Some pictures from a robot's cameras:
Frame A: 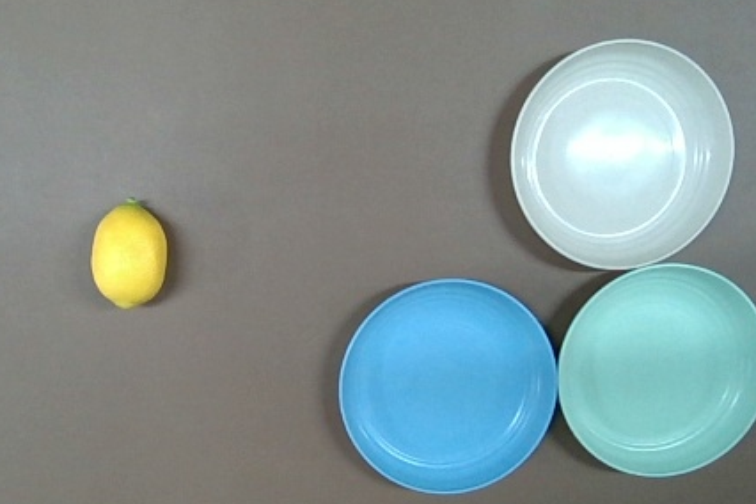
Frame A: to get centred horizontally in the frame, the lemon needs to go right.
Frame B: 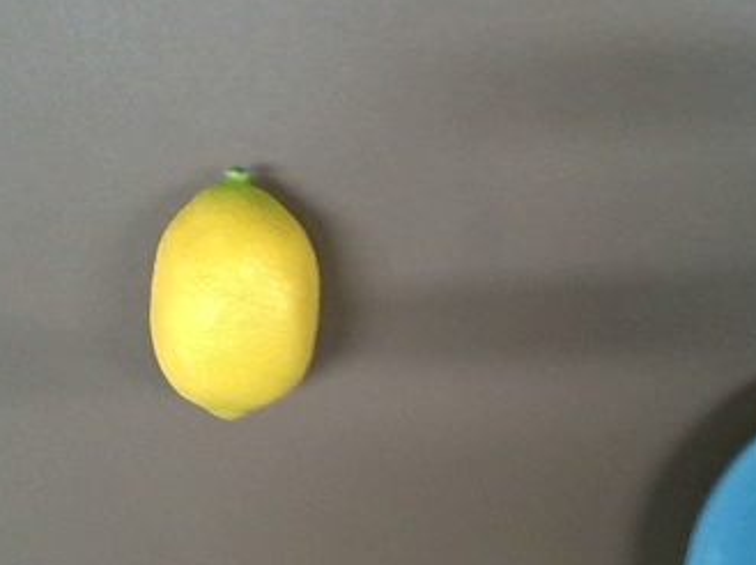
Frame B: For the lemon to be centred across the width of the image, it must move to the right.
